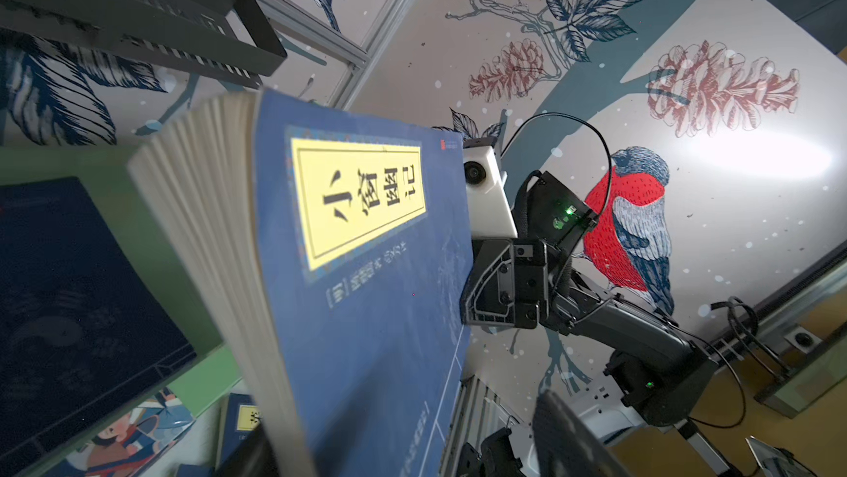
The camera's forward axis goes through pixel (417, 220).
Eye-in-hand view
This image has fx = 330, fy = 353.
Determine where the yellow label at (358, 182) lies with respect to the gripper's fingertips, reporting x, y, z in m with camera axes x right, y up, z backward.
[-0.018, 0.061, -0.012]

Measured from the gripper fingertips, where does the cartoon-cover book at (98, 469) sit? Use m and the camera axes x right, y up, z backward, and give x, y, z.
[-0.227, -0.118, -0.141]

